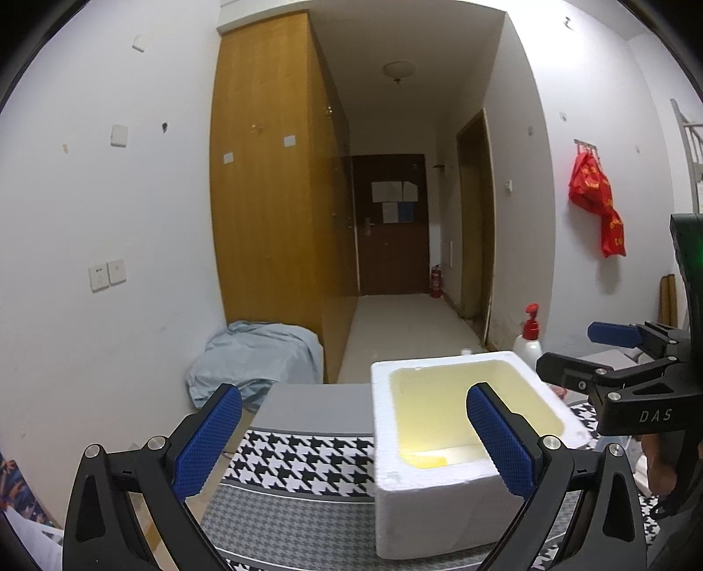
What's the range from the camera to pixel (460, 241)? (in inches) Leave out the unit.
109.4
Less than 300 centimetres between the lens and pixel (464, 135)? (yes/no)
yes
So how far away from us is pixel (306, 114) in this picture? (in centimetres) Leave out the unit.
112.9
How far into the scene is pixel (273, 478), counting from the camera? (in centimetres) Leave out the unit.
31.3
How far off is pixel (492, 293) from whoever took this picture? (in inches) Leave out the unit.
79.9
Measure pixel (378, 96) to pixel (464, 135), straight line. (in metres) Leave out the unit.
1.134
